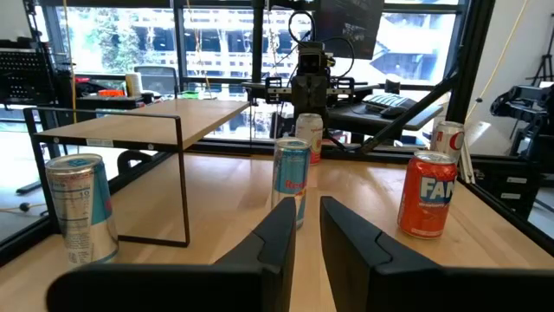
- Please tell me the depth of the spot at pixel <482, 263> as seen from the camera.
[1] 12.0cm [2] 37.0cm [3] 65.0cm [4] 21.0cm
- 2
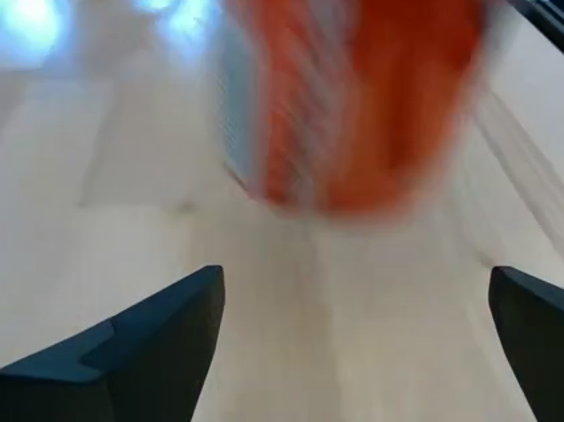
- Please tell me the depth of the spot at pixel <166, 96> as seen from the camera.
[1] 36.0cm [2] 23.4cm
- 2
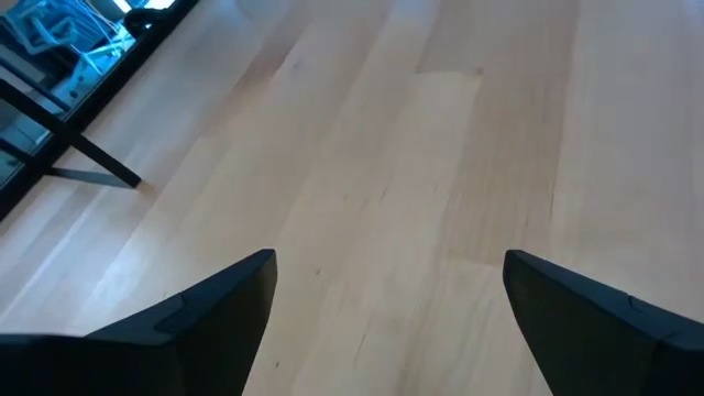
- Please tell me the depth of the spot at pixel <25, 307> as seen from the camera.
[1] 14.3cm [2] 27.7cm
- 2
